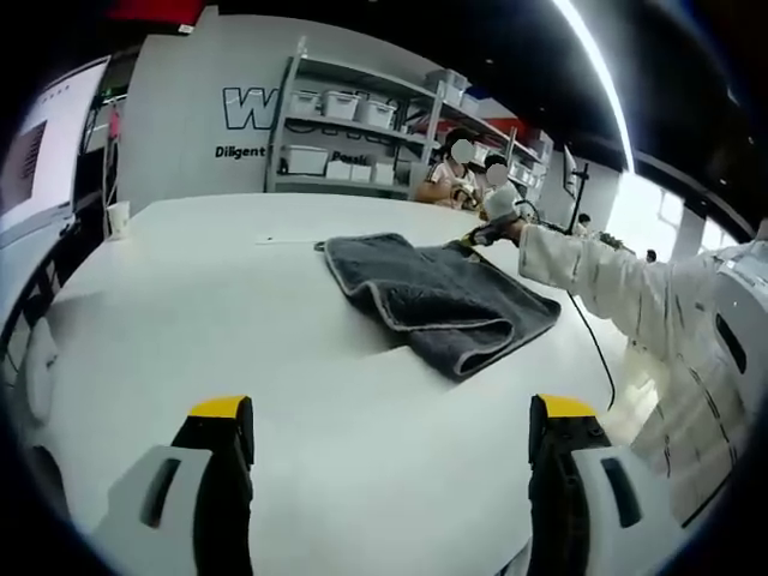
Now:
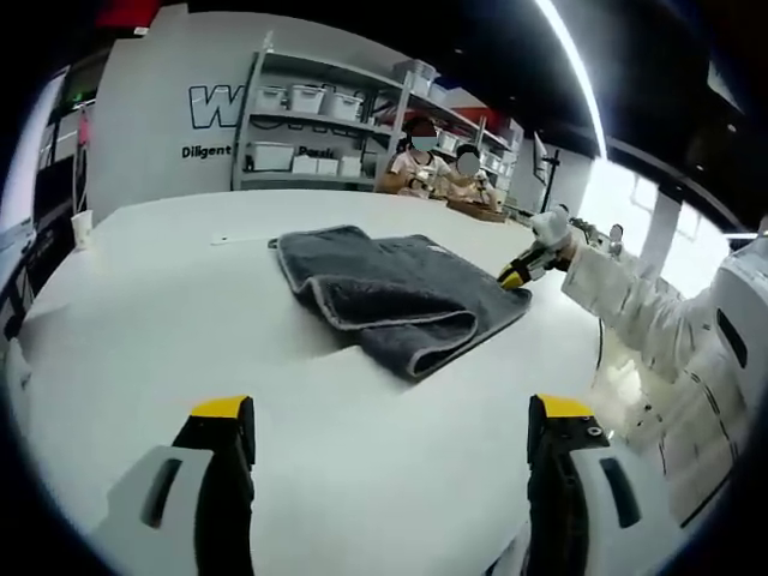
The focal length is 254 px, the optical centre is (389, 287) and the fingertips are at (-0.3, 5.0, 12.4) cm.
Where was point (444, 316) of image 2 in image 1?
[486, 322]
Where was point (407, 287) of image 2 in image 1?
[452, 294]
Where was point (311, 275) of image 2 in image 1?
[365, 279]
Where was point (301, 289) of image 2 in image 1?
[355, 292]
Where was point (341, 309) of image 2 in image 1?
[395, 311]
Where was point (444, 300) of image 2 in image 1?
[485, 308]
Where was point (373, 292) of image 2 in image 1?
[424, 297]
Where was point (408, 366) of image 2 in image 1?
[455, 366]
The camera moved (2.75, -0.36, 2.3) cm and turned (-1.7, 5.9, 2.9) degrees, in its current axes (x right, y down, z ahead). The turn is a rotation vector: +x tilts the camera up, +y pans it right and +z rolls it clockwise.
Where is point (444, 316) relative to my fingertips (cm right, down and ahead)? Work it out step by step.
Same point in image 1: (486, 322)
Lens distortion: too large to triangulate
Depth ≈ 30.5 cm
Right of the camera ≈ 6.8 cm
Down from the camera ≈ 3.5 cm
Offset = (right, down, depth) - fingertips = (6.8, 3.5, 30.5) - (-0.3, 5.0, 12.4) = (7.1, -1.5, 18.1) cm
Is that point where the fingertips would close? no
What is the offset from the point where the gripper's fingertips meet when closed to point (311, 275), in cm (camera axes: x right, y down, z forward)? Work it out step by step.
Same point in image 1: (365, 279)
Lens distortion: too large to triangulate
Depth ≈ 34.0 cm
Right of the camera ≈ -10.8 cm
Down from the camera ≈ -1.6 cm
Offset = (right, down, depth) - fingertips = (-10.8, -1.6, 34.0) - (-0.3, 5.0, 12.4) = (-10.5, -6.6, 21.6) cm
Is that point where the fingertips would close? no
